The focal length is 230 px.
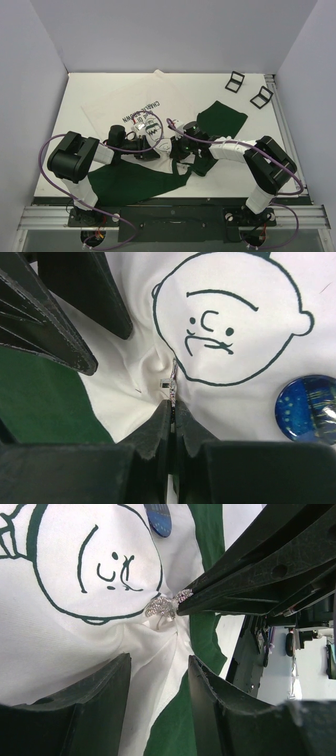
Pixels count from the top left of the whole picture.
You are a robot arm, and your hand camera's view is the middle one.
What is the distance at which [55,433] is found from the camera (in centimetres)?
22.3

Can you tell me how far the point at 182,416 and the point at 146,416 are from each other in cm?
6.7

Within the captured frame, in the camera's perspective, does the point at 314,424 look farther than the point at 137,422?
No

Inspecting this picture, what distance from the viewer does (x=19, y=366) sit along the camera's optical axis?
23.6cm

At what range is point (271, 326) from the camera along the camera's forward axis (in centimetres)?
13.7

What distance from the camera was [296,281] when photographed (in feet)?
0.42

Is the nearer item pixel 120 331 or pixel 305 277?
pixel 305 277

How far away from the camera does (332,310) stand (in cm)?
12.3

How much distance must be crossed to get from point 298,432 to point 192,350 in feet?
0.27

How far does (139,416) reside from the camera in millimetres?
177

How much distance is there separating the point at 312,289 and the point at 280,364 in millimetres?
46

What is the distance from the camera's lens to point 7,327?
0.432 feet

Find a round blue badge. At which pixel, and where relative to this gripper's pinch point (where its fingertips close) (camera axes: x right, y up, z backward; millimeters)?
(316, 408), offset (83, 0, 22)

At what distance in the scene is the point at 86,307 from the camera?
0.539 feet

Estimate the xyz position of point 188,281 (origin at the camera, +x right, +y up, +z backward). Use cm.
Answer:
(1.4, 6.7, -15.6)

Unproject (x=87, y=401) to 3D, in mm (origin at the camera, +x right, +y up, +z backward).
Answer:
(-70, -21, -202)

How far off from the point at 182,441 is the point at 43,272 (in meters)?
0.15
